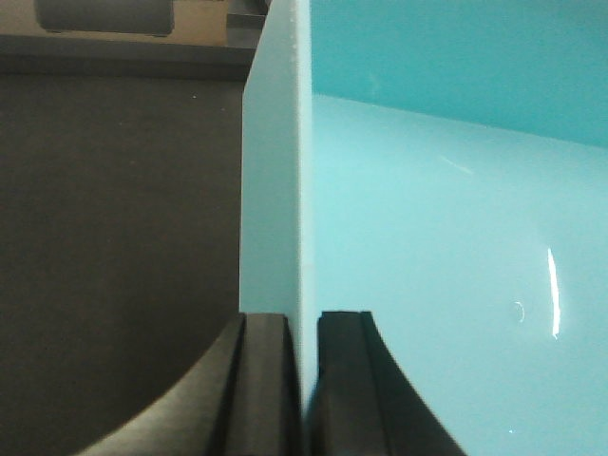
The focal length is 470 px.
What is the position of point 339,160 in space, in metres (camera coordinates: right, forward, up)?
(0.024, 0.238, 0.024)

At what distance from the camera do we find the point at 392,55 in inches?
9.05

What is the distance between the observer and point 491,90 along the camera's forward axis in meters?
0.256

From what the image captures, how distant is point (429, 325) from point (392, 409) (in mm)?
158

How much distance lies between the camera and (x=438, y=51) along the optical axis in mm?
231

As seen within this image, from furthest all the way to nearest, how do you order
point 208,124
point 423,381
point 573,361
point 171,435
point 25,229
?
1. point 208,124
2. point 25,229
3. point 573,361
4. point 423,381
5. point 171,435

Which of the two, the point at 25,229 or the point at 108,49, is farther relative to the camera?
the point at 108,49

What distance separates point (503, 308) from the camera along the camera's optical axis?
24.2cm

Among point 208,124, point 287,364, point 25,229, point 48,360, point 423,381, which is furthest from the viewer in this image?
point 208,124

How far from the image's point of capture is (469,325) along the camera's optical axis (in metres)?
0.231

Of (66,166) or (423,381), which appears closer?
(423,381)

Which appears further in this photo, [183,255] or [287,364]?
[183,255]

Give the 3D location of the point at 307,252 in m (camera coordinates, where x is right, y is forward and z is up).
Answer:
(0.003, 0.106, -0.010)

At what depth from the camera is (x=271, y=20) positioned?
0.564 feet

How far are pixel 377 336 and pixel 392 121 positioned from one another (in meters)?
0.179

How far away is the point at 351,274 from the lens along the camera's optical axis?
219 millimetres

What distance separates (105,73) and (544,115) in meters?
0.735

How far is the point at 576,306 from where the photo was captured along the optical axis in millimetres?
261

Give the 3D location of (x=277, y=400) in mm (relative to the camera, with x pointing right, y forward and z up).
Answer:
(-3, 81, -33)

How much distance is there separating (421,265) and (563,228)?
0.327ft

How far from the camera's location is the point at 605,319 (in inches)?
10.78

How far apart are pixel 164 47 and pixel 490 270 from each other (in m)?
0.725

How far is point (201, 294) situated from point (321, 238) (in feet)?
1.266
